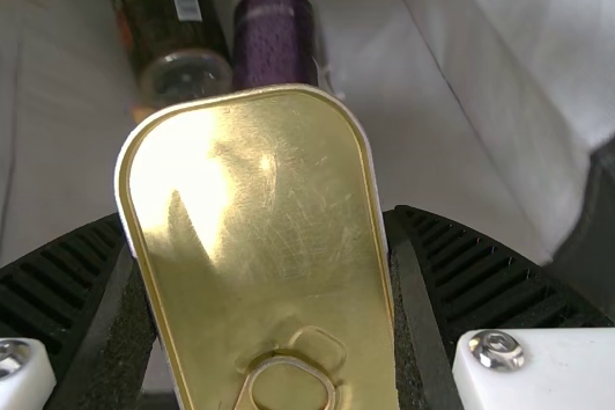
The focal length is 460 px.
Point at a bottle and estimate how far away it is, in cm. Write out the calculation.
Location: (170, 13)
Opposite edges: (118, 28), (213, 3)
Size in pixels = √((213 - 118)² + (28 - 3)²) = 98 px
Actual size ≈ 6.2 cm
Depth = focal length · actual size / size in pixels = 460 · 6.2 / 98 = 29.1 cm
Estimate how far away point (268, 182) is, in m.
0.098
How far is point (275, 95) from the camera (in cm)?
9.6
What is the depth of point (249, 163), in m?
0.097
